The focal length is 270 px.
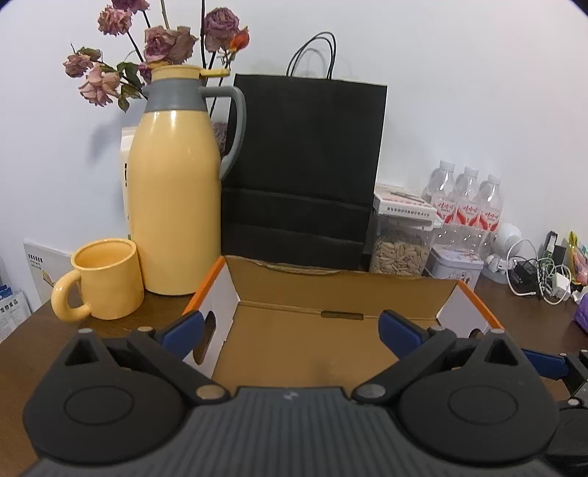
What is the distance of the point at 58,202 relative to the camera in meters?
0.645

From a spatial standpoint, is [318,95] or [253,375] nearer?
[253,375]

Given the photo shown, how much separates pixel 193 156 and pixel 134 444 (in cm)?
33.1

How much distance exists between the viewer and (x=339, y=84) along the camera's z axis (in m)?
0.376

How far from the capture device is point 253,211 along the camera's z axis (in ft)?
1.543

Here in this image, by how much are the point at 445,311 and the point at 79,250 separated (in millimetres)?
524

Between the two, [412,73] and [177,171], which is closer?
[177,171]

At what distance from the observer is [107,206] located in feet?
2.055

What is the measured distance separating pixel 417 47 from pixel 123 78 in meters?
0.575

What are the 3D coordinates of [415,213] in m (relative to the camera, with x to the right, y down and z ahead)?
(0.190, -0.048, 0.390)

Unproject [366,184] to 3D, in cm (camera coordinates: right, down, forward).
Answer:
(11.9, -9.7, 42.2)

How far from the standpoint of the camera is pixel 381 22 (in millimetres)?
399

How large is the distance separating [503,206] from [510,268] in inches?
6.14

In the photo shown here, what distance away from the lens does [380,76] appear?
449mm

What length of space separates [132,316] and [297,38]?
0.570 metres

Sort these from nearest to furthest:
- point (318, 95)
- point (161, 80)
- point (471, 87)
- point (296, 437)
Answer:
point (296, 437)
point (161, 80)
point (318, 95)
point (471, 87)

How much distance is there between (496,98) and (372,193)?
0.408m

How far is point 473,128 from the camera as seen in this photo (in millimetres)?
456

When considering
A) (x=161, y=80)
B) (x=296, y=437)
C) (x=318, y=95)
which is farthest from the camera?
(x=318, y=95)

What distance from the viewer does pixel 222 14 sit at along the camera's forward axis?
285 millimetres

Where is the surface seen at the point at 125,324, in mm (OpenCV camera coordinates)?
(-213, 102, 293)

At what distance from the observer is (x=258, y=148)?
43.6cm

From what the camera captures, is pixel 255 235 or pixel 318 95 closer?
pixel 318 95
